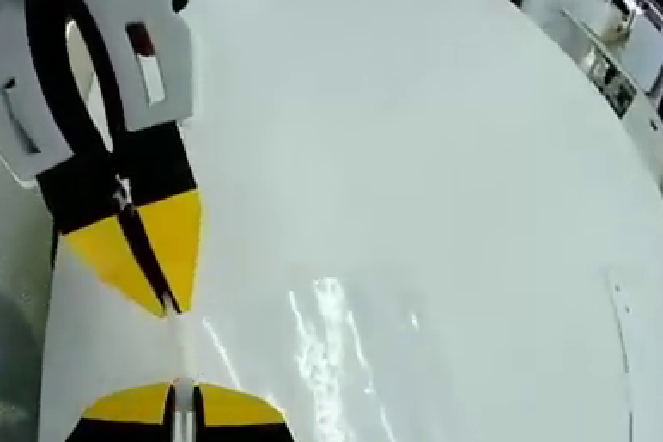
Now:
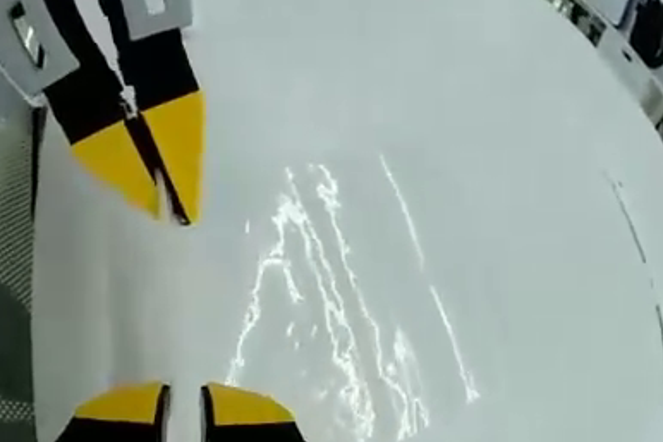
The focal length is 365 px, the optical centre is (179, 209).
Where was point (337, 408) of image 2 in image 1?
out of view
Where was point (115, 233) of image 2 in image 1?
[113, 314]
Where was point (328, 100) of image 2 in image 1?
[337, 197]
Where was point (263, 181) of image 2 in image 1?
[256, 282]
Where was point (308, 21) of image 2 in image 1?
[334, 97]
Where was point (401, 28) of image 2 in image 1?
[427, 111]
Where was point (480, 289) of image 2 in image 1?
[440, 405]
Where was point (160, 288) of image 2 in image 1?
[145, 372]
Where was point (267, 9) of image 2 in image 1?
[294, 78]
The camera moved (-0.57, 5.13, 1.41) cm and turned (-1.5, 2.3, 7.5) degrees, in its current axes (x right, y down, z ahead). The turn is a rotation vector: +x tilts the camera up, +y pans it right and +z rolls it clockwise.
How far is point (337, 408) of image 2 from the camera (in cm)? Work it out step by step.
In image 1: out of view, so can't triangulate
Depth by eye ≈ 14.3 cm
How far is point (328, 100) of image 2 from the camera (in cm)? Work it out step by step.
In image 1: (337, 197)
Lens distortion: too large to triangulate
Depth by eye ≈ 25.0 cm
